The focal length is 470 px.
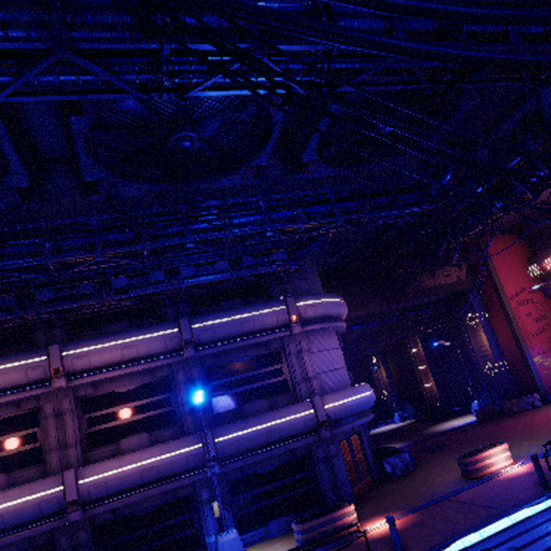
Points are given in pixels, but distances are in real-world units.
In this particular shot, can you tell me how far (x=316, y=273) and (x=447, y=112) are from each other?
39.8 ft

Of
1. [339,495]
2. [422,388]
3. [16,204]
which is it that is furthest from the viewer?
[422,388]

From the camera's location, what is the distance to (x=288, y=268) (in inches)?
797

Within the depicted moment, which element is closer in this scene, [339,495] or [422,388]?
[339,495]

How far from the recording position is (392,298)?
109 ft

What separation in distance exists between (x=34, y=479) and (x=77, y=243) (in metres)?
10.2

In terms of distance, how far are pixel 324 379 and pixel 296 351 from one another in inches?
74.9

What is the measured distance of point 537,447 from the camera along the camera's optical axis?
2064cm

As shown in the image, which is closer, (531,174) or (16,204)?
(531,174)

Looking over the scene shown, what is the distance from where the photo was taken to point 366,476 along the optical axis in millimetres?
22988

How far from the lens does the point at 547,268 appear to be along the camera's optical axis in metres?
33.1

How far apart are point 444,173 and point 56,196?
45.5ft

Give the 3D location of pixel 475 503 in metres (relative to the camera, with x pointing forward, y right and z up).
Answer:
(15.81, 6.77, -7.63)

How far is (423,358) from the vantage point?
4313 cm

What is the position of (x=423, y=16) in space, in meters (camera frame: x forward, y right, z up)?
(2.83, 0.94, 1.63)

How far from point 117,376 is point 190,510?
6076 millimetres

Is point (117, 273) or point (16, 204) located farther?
point (117, 273)

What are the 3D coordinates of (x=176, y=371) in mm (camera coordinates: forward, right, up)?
(20525, -4118, -4028)

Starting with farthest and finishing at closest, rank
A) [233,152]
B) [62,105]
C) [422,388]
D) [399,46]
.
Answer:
[422,388]
[233,152]
[62,105]
[399,46]

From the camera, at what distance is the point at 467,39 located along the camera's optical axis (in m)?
7.63

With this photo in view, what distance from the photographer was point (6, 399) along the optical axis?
18424 mm

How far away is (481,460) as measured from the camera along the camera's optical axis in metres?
18.8

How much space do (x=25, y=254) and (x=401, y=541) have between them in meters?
13.7
